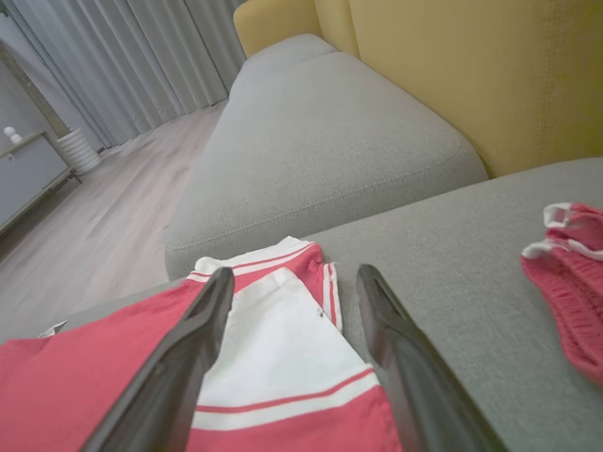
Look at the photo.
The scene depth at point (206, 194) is 58.1 cm.
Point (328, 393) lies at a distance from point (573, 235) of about 17.2 cm.
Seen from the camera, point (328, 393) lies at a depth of 18.3 cm.
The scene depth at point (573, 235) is 18.1 cm.
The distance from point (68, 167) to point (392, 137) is 296.0 cm.
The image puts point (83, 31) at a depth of 297.8 cm.
